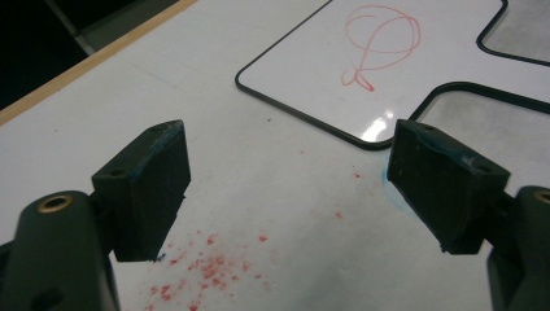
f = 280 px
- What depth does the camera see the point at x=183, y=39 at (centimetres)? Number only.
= 34.9
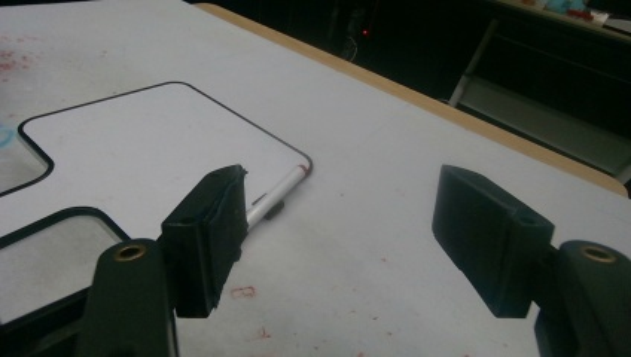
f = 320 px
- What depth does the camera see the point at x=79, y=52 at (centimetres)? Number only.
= 37.9
